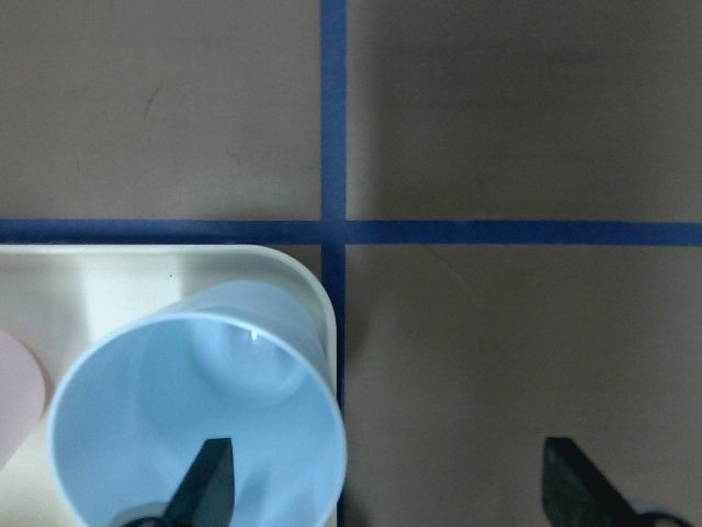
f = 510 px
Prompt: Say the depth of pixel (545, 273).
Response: 212 millimetres

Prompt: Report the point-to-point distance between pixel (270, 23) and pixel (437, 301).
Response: 126 millimetres

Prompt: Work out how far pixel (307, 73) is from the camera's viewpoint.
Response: 193 millimetres

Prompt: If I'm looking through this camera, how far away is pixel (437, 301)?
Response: 213 millimetres

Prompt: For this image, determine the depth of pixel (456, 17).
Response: 191 millimetres

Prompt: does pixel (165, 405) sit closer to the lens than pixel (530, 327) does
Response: yes

